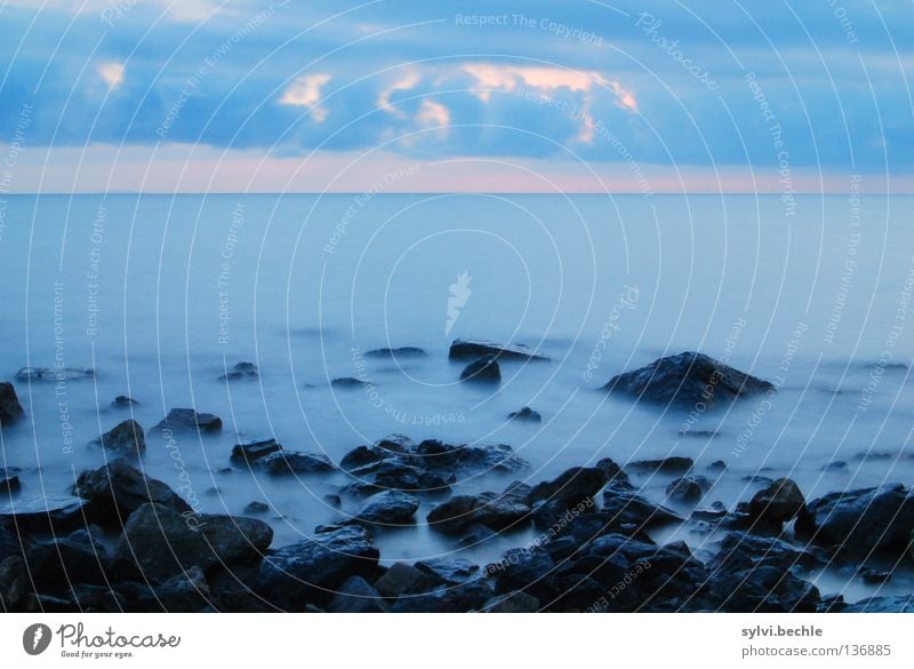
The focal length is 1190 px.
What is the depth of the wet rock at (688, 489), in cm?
1021.9
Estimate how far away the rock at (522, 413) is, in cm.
1257.8
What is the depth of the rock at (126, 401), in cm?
1289.1
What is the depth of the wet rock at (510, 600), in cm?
796.1
